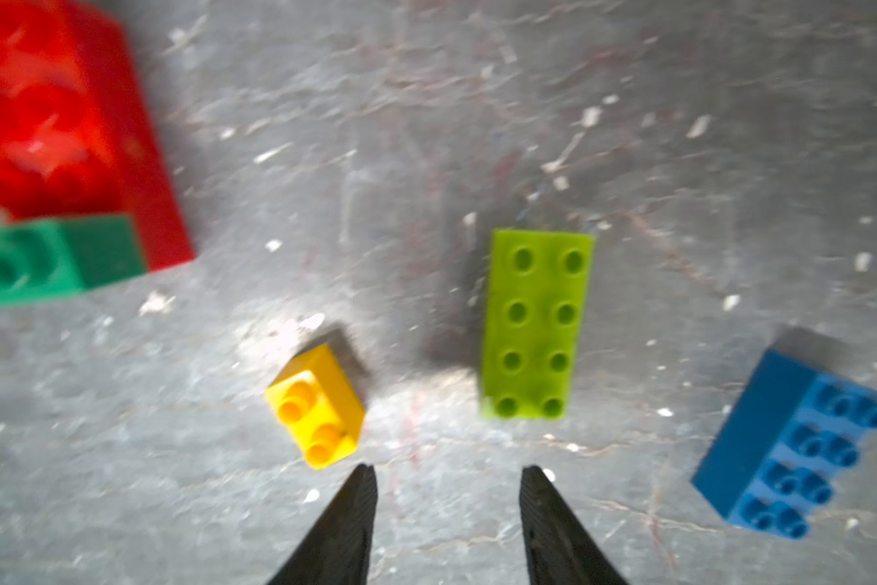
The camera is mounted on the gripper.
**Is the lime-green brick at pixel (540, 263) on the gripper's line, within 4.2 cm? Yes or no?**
no

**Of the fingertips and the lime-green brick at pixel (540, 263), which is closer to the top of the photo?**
the lime-green brick at pixel (540, 263)

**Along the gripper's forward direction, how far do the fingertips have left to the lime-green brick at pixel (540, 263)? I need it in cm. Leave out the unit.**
3.5

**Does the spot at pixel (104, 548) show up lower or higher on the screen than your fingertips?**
lower

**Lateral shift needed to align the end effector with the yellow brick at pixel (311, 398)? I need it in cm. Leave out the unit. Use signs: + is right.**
-4.6

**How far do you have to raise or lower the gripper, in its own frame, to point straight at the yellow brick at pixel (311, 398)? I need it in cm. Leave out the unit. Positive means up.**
1.3

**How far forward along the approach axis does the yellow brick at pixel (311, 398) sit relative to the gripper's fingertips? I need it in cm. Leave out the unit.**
1.6

